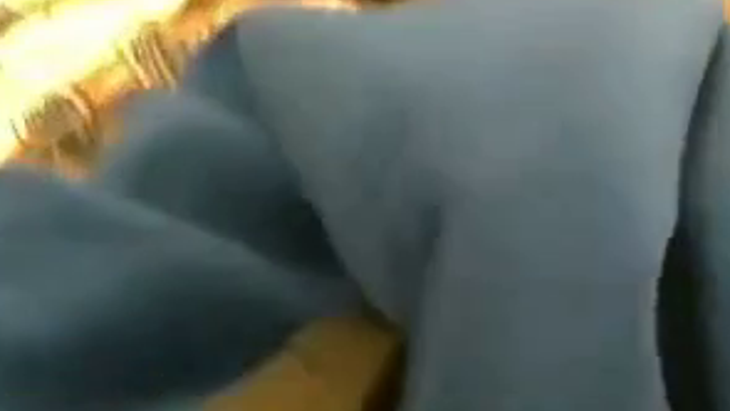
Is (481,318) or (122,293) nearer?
(481,318)

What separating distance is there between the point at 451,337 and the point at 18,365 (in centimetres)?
5.7

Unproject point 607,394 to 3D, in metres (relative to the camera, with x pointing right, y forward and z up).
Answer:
(0.021, 0.068, -0.016)

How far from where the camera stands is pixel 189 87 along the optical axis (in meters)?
0.116

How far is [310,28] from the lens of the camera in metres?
0.104

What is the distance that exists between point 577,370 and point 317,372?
2.2 centimetres

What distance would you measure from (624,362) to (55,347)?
0.224 ft

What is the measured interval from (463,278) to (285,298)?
3.1 cm

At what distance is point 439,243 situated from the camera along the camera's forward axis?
3.07 inches

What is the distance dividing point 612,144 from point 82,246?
6.8 cm

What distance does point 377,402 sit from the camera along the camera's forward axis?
0.068m

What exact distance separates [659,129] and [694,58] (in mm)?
12

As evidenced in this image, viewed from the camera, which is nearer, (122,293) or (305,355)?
(305,355)

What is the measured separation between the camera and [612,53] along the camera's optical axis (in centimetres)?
8.0

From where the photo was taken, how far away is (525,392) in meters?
0.070

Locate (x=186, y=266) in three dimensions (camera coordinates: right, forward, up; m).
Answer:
(-0.021, 0.102, -0.007)

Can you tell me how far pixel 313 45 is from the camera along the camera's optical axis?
0.331ft

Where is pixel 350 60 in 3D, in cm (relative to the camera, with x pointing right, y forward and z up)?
(-0.2, 9.6, 1.7)

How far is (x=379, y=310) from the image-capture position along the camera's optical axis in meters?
0.085

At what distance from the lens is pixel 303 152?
0.097m

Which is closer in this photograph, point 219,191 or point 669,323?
point 669,323
